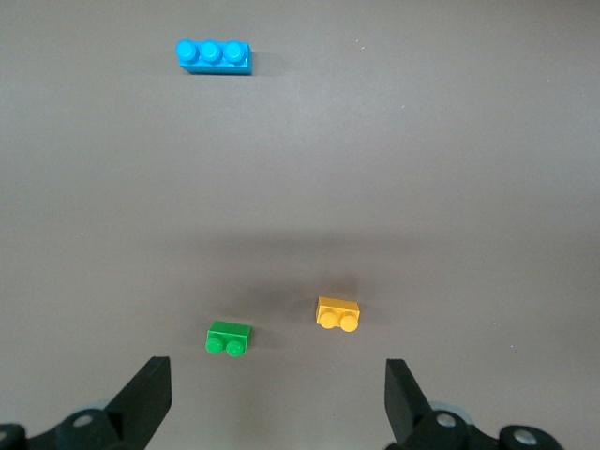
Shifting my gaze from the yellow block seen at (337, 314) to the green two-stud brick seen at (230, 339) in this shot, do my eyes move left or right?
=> left
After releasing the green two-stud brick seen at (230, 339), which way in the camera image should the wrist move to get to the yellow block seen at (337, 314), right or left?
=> right
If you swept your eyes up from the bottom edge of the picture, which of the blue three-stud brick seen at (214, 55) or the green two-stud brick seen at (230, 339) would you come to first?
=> the green two-stud brick
